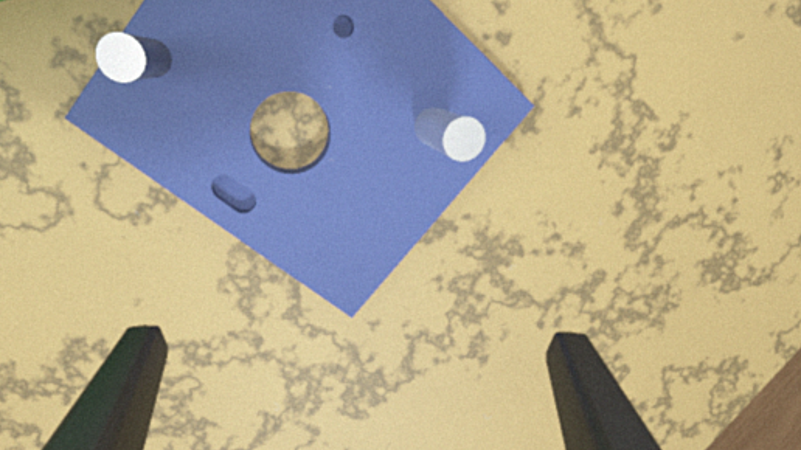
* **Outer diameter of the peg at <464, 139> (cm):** 1.2
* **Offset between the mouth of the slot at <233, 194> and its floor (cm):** 0.5
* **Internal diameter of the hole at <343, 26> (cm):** 0.6
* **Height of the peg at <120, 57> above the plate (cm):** 3.8
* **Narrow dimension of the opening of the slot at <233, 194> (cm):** 0.8
